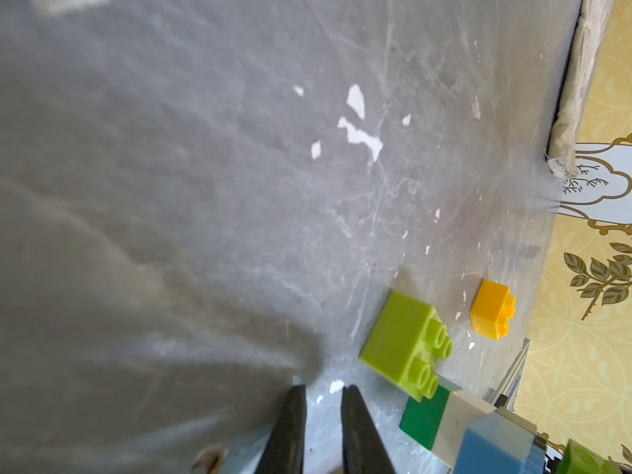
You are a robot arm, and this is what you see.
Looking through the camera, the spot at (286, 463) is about 0.064m away.
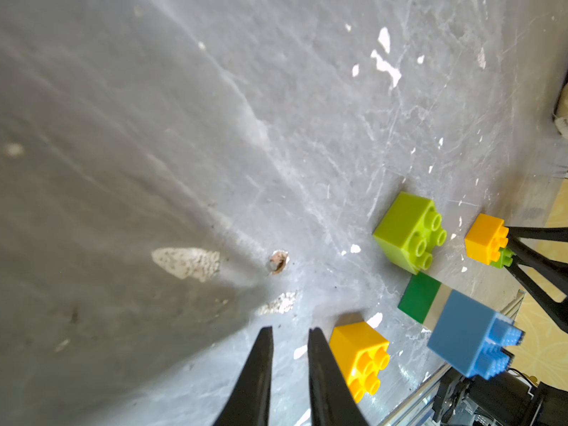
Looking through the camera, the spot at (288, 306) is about 0.114m away.
